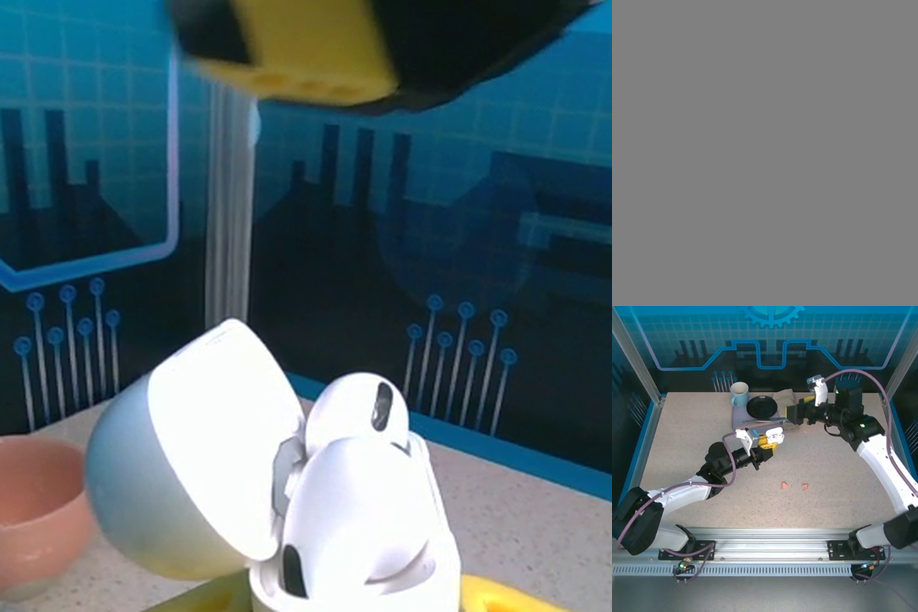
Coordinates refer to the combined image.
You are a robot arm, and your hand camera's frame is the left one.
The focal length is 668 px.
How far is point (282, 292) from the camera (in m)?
0.825
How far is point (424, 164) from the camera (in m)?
0.693
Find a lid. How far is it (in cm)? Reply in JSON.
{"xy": [175, 457], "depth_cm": 5.6}
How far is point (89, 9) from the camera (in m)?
0.590
